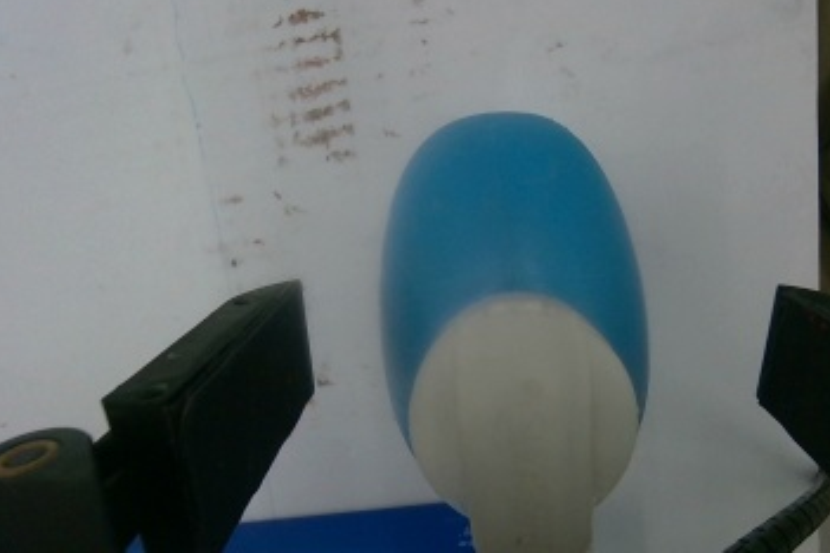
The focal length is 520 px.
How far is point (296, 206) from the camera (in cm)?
24.8
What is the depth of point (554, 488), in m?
0.06
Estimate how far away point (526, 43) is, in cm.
23.9
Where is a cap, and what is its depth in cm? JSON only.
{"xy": [523, 417], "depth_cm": 6.4}
